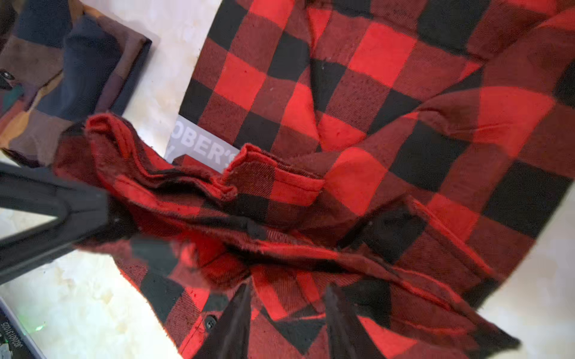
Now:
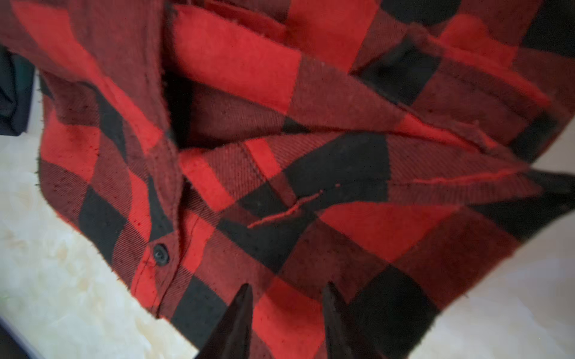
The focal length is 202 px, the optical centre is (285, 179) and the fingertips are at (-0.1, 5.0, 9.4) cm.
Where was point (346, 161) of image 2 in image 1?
[364, 295]
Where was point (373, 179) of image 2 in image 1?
[381, 310]
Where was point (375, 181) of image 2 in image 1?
[382, 312]
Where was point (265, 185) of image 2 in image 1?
[309, 306]
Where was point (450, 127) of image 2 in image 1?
[431, 290]
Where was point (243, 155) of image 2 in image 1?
[296, 286]
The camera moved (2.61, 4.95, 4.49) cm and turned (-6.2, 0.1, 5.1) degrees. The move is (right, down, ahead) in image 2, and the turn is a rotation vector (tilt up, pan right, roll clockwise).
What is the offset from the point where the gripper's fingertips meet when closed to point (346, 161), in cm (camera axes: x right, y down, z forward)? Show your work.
In image 1: (364, 295)
Lens distortion: small, but non-square pixels can throw off triangulation
Estimated depth ≈ 7.5 cm
Right of the camera = (x - centre x) · depth / focal length = (346 - 285) · 7.5 / 202 = 2.3 cm
Down from the camera = (y - centre y) · depth / focal length = (161 - 179) · 7.5 / 202 = -0.7 cm
Offset = (right, down, depth) - fingertips = (2.3, -0.7, 7.5) - (-0.1, 5.0, 9.4) = (2.4, -5.7, -1.9) cm
Would closing now pinch that exact spot? no
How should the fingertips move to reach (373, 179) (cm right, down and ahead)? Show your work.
In image 1: (381, 310)
Lens distortion: small, but non-square pixels can throw off triangulation
Estimated depth ≈ 7.5 cm
Right of the camera = (x - centre x) · depth / focal length = (373 - 285) · 7.5 / 202 = 3.3 cm
Down from the camera = (y - centre y) · depth / focal length = (179 - 179) · 7.5 / 202 = 0.0 cm
Offset = (right, down, depth) - fingertips = (3.3, 0.0, 7.5) - (-0.1, 5.0, 9.4) = (3.4, -5.0, -1.9) cm
Would closing now pinch that exact spot? no
